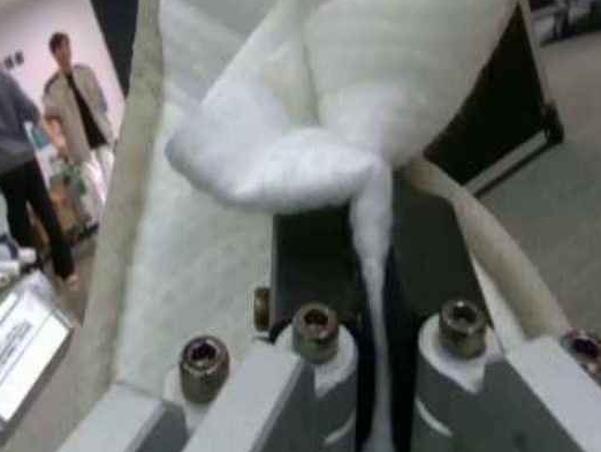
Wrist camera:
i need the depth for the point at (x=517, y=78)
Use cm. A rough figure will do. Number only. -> 157
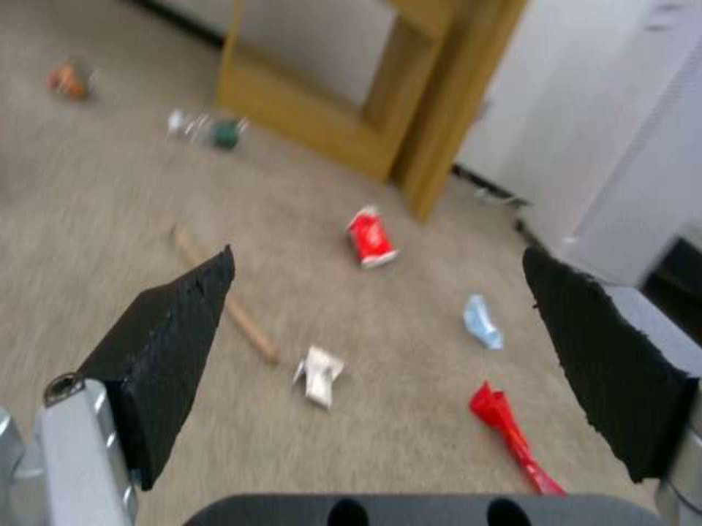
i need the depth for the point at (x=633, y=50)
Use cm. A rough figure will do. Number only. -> 134
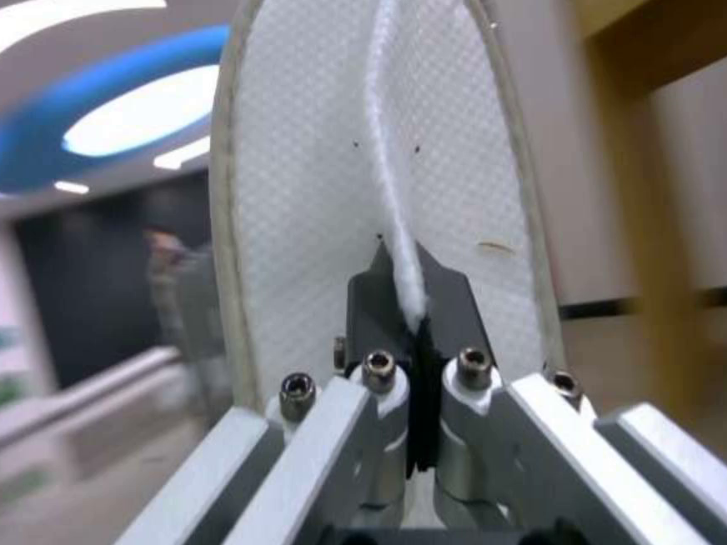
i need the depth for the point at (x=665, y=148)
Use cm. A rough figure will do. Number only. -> 88
